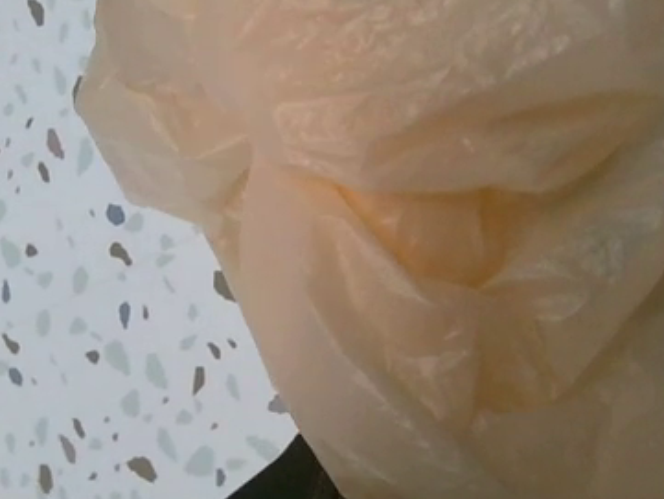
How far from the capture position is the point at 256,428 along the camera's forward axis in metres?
0.371

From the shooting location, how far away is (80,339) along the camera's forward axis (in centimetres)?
45.1

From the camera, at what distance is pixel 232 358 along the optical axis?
37.7 cm

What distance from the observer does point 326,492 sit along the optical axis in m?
0.094

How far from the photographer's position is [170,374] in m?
0.406

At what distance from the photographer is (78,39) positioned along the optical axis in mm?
425

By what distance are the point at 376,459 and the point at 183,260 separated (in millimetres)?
304

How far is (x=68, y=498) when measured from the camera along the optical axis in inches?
18.67

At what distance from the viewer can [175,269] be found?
1.297ft

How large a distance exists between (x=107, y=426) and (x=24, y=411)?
8.6cm

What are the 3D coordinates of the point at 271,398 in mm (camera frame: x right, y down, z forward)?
(-30, 75, 363)

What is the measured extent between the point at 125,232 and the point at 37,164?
0.287ft

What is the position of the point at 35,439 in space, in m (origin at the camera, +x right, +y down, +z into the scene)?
(-0.197, 0.127, 0.490)

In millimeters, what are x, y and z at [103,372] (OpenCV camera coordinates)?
(-136, 74, 439)

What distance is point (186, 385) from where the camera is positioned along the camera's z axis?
399 millimetres
